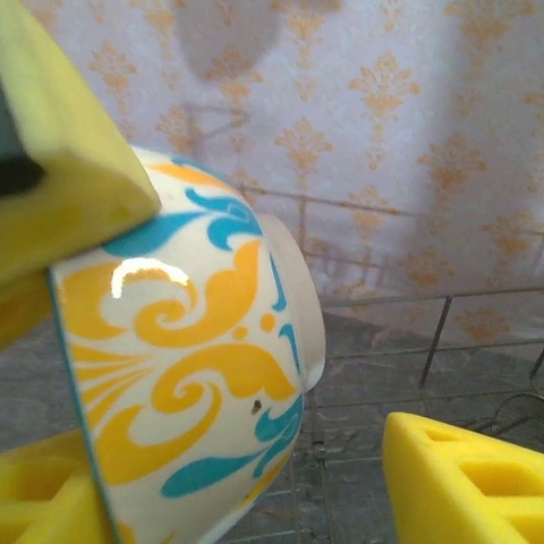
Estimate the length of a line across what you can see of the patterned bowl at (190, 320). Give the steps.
Physical span: about 7.1 cm
Edge pixels: (148, 150), (238, 518)
Span in pixels = sqrt((238 - 148)^2 + (518 - 150)^2) = 379 px
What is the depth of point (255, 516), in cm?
38.6
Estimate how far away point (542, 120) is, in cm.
35.5
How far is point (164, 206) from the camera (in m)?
0.075
